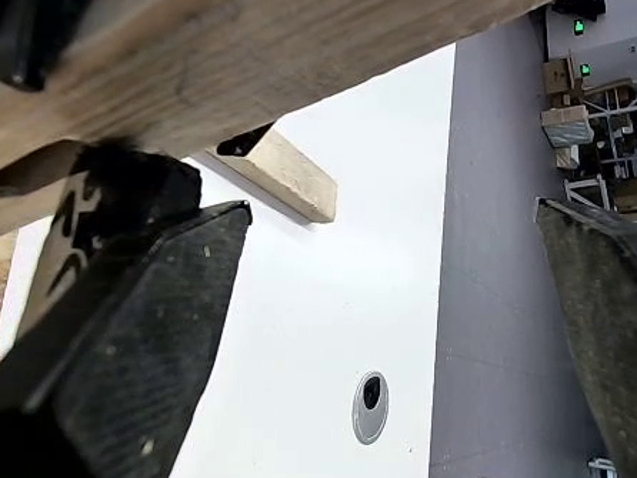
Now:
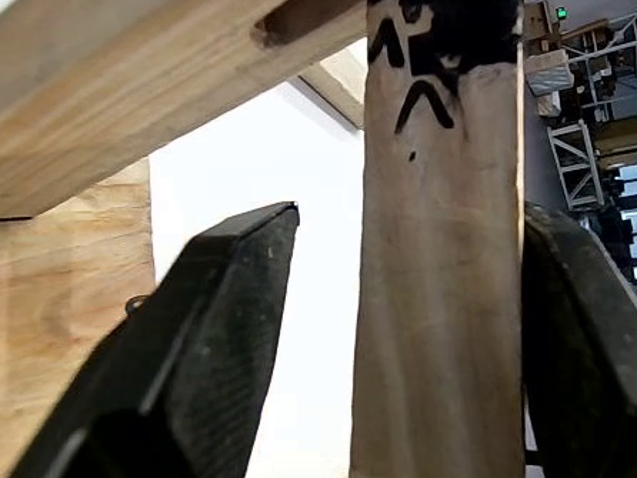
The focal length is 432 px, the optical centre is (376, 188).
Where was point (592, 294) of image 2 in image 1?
on the gripper
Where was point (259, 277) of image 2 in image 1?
on the gripper
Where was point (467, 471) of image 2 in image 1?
out of view
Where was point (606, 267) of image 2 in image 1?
on the gripper
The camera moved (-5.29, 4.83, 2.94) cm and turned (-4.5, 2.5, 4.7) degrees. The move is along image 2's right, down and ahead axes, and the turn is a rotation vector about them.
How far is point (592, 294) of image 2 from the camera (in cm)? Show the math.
In image 1: it moves with the camera, so can't triangulate
Depth ≈ 6.1 cm
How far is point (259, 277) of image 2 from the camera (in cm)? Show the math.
In image 1: it moves with the camera, so can't triangulate
Depth ≈ 7.5 cm
